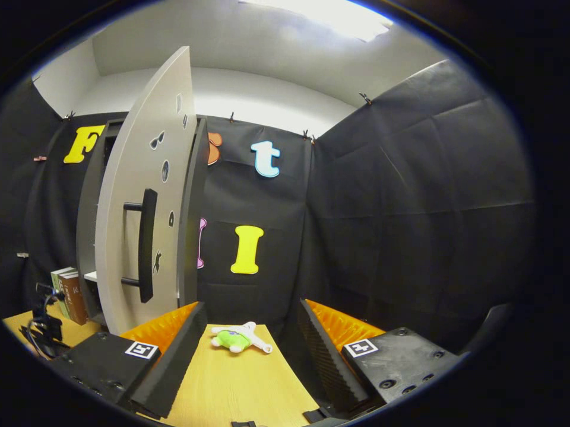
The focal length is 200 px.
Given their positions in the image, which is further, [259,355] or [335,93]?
[335,93]

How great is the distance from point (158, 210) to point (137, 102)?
18.6 centimetres

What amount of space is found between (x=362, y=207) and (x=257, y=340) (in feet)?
2.265

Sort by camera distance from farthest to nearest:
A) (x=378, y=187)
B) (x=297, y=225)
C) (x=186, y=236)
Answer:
(x=297, y=225) → (x=378, y=187) → (x=186, y=236)

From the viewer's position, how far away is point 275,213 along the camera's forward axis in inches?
39.13

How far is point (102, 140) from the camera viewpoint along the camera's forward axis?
0.348 metres

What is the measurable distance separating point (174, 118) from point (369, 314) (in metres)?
0.853

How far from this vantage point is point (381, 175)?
2.167 feet

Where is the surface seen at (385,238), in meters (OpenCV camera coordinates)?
(0.360, 0.096, 0.607)

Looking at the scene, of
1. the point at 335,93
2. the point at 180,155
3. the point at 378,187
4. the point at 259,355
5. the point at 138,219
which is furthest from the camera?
the point at 335,93

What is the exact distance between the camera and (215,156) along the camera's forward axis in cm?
90.1

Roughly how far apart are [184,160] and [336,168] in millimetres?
716

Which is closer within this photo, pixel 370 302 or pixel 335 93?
pixel 370 302

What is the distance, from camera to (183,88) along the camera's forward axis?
250mm

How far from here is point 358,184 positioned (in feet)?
2.511

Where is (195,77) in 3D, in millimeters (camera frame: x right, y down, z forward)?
(-676, -1349, 1105)

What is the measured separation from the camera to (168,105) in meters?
0.209

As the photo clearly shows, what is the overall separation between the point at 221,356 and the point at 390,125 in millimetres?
1159

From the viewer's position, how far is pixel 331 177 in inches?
36.41

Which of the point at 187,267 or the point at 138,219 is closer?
the point at 138,219

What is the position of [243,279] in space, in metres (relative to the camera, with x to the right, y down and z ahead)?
(-0.201, 0.385, 0.904)

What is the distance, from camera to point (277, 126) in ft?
3.788

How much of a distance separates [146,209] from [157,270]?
167 mm
